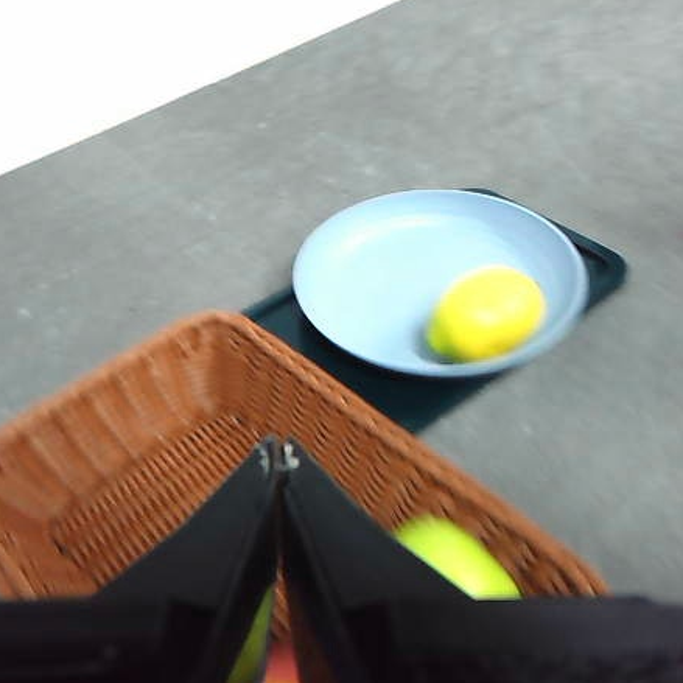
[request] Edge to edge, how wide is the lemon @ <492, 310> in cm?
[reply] That'd be about 7.9 cm.
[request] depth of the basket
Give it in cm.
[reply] Depth: 42.0 cm.
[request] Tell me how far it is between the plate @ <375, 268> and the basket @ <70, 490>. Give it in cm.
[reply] About 28.0 cm, straight-line.
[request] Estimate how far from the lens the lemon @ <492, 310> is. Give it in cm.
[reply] Roughly 44.0 cm.
